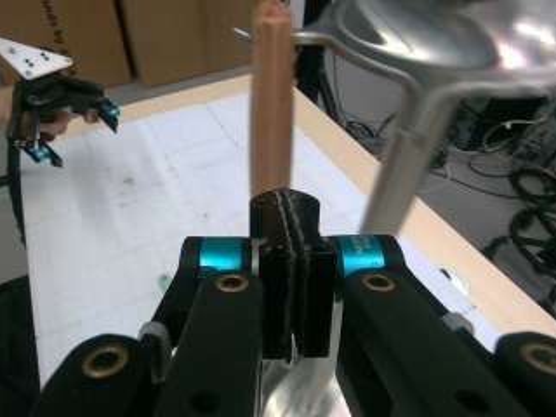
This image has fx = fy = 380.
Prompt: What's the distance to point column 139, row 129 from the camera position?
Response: 0.716 metres

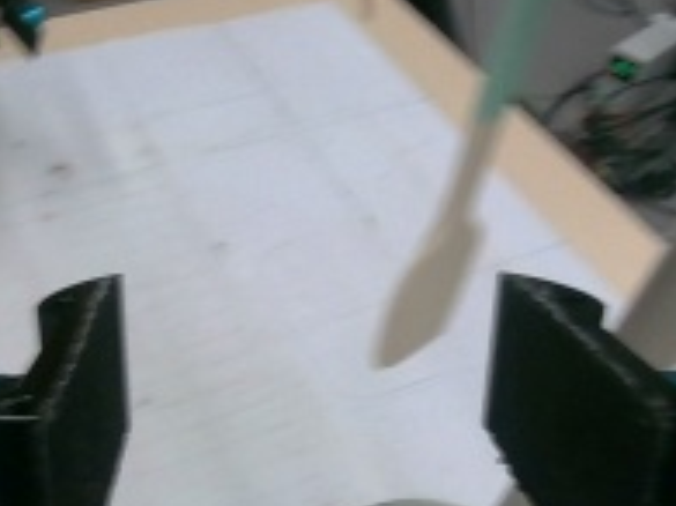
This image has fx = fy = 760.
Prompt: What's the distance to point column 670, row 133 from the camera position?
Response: 1.789 metres

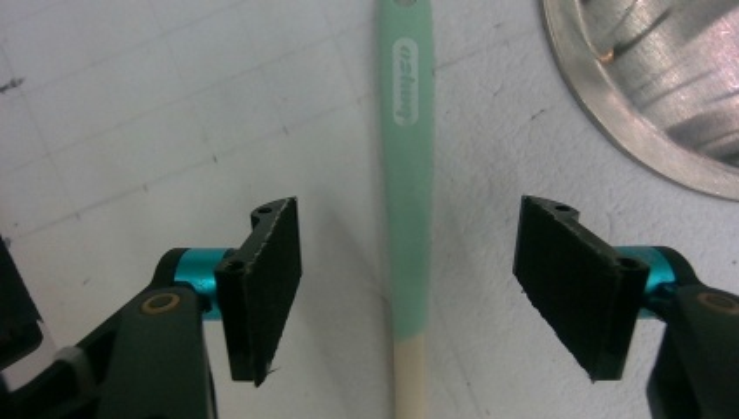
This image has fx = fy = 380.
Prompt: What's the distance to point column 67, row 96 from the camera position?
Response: 0.116 metres

